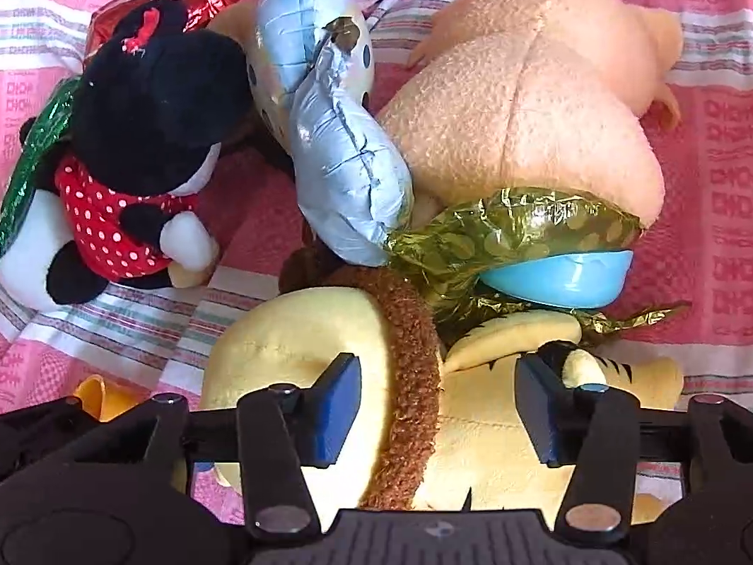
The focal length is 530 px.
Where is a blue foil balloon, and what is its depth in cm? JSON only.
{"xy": [352, 177], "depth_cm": 18.6}
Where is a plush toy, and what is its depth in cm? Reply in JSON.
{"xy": [120, 155], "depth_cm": 24.7}
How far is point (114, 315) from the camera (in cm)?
34.0
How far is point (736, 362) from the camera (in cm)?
22.3
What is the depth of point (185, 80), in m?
0.232
